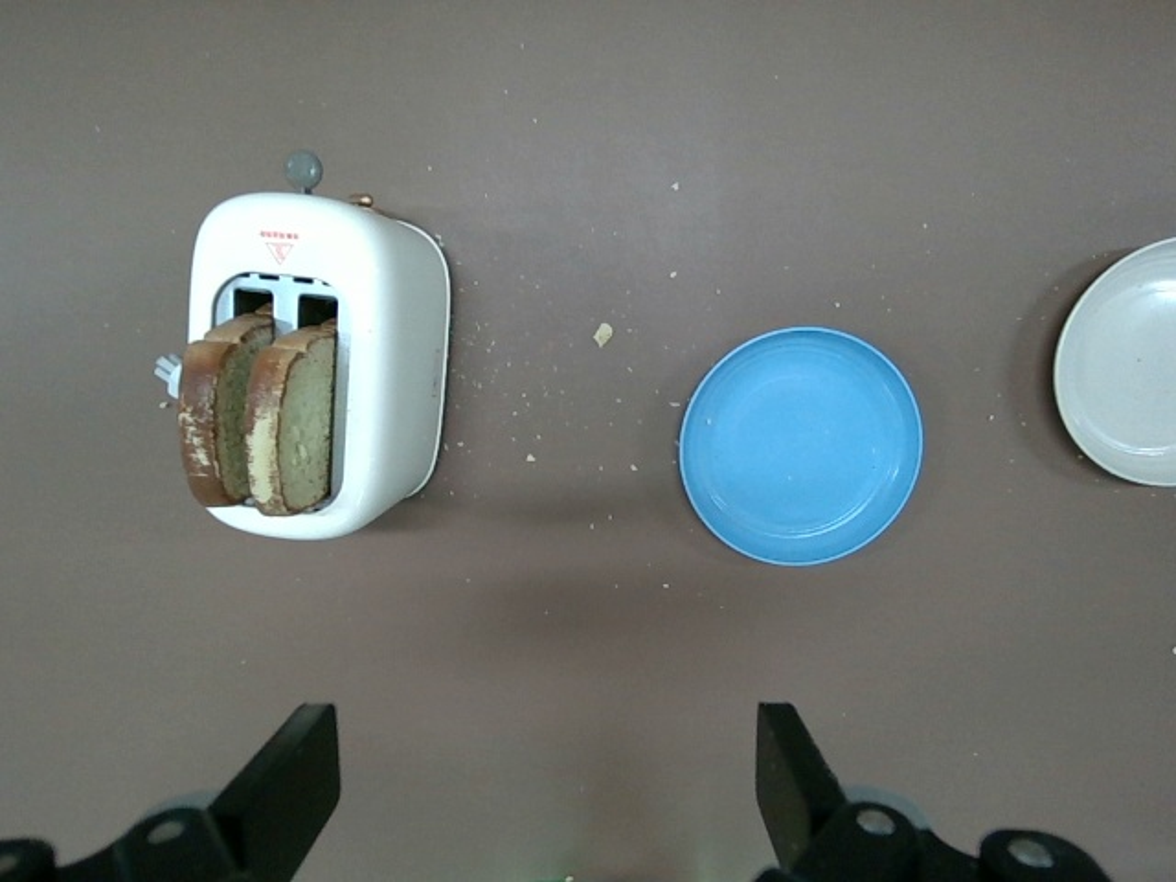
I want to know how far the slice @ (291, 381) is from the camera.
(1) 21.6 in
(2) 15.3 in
(2) 15.3 in
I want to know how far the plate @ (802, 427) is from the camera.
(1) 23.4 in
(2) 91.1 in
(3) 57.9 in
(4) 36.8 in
(1) 23.4 in
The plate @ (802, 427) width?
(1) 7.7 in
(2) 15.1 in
(1) 7.7 in
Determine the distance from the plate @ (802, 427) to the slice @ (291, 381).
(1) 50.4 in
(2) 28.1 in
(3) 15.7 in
(3) 15.7 in
